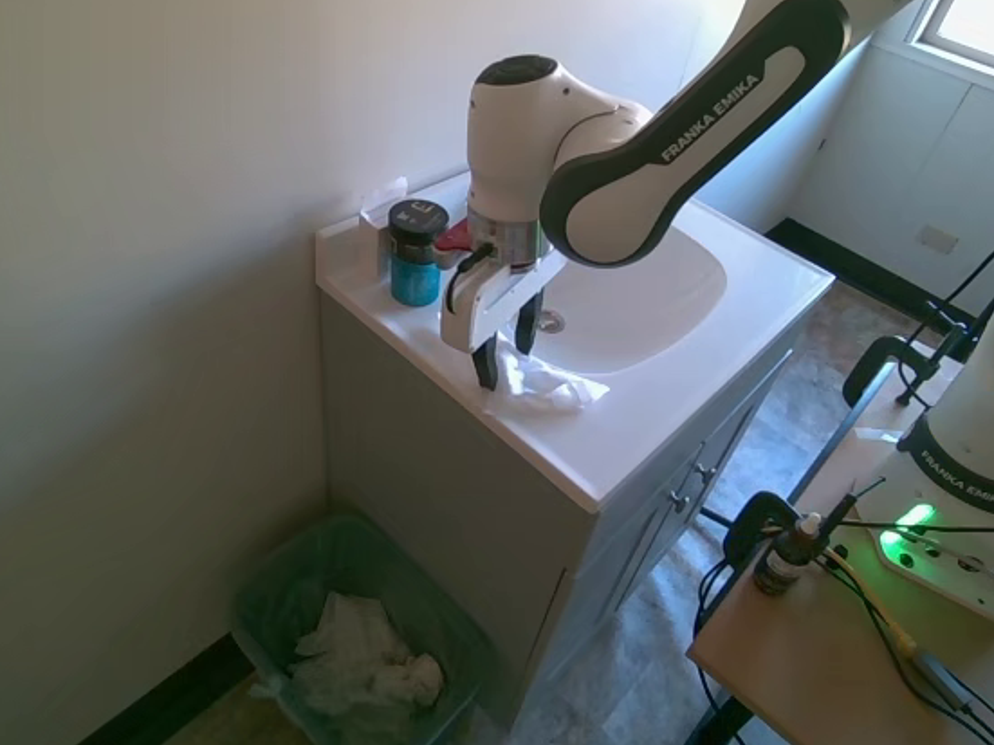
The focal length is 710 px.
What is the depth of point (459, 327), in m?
0.680
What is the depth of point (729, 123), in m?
0.506
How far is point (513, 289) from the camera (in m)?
0.725
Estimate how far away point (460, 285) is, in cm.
66.2
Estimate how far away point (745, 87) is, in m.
0.491
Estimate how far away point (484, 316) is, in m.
0.694
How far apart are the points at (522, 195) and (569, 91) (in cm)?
9.8
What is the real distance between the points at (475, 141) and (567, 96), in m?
0.088
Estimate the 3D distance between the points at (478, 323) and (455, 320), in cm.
2.5
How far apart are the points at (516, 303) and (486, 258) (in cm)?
8.0
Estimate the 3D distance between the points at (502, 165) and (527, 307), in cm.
22.4
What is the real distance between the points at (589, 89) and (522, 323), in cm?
29.8
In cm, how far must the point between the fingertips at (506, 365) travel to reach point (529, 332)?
4.7
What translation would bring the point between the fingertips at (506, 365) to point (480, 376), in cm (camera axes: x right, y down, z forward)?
-2.8, 1.0, -4.0
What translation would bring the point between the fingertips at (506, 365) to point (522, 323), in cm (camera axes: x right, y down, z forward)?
1.9, -4.8, 0.1
